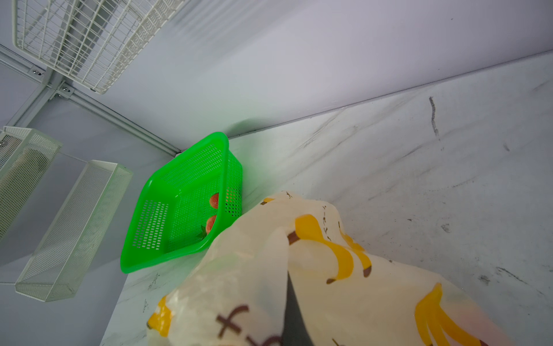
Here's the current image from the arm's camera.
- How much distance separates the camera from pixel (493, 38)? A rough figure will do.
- roughly 27cm
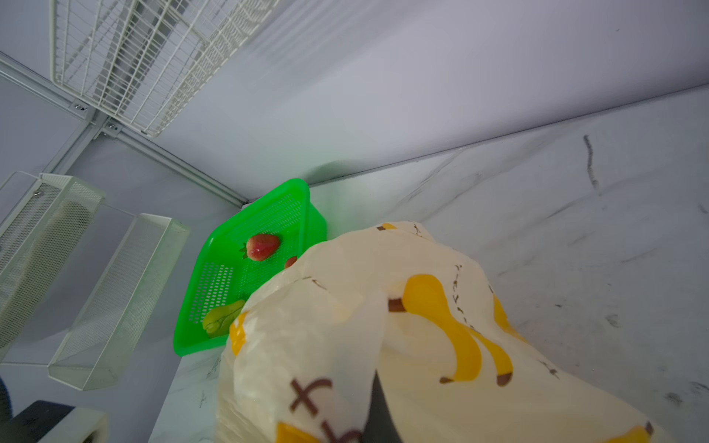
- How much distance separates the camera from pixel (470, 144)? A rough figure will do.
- roughly 40cm
